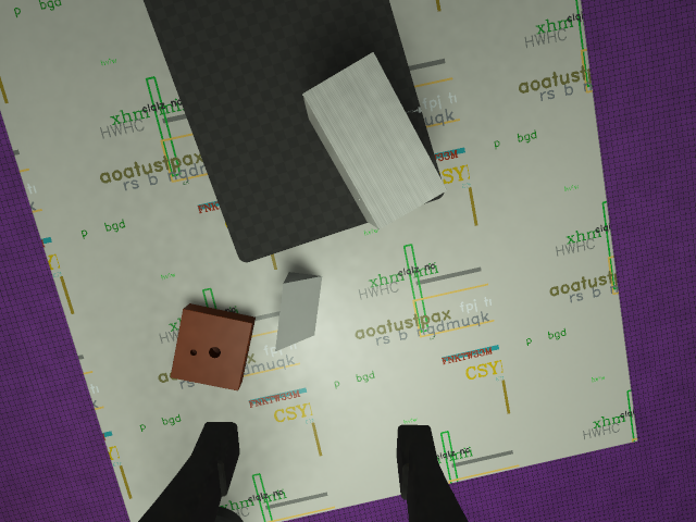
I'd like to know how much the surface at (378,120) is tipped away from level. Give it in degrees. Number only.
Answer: 0
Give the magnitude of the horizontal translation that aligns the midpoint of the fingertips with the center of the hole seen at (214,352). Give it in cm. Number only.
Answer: 18.7
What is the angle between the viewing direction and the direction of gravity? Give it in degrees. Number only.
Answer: 8
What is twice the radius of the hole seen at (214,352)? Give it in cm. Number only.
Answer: 1.5
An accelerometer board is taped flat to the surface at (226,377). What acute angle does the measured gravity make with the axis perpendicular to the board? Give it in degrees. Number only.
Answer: 0
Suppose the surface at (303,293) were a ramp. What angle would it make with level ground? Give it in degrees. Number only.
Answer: 62
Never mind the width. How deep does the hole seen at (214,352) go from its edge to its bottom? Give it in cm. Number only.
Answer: 1.9
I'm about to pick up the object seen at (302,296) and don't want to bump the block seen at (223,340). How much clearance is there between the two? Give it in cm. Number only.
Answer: 3.6
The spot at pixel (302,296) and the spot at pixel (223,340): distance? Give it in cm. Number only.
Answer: 11.8
